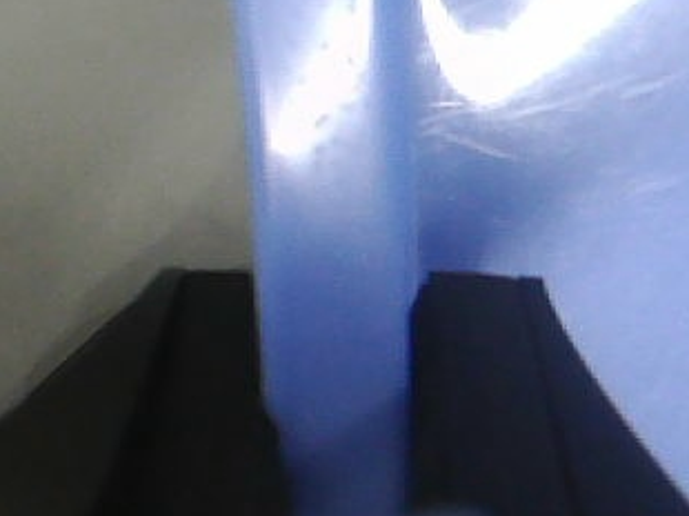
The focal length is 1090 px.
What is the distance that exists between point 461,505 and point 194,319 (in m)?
0.035

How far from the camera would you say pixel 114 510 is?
3.01 inches

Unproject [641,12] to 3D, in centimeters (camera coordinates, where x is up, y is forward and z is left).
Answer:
(3.1, 13.6, -3.7)

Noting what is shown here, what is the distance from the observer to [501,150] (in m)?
0.149

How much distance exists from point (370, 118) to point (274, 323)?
0.064 ft

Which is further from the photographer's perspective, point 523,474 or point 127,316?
point 127,316

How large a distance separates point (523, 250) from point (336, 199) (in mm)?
64

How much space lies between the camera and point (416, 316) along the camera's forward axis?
10.3 cm

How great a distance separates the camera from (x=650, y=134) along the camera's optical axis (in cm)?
14.3

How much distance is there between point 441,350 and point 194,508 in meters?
0.027

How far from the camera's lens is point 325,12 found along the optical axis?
9.2 cm

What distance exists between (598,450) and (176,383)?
0.035 meters

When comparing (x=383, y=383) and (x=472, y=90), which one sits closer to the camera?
(x=383, y=383)

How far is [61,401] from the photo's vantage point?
0.088 metres

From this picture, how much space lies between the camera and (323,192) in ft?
0.312

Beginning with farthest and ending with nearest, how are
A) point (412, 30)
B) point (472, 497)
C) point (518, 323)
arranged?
point (412, 30), point (518, 323), point (472, 497)

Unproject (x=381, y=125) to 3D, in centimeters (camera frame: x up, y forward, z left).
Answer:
(1.1, 9.5, -0.3)

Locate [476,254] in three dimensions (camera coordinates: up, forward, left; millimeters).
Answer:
(1, 157, -19)

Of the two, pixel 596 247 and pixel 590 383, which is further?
pixel 596 247

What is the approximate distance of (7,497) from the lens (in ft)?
0.243

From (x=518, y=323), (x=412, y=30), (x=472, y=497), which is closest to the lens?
(x=472, y=497)

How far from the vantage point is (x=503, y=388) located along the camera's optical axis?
0.093m

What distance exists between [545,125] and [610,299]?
2.9 cm
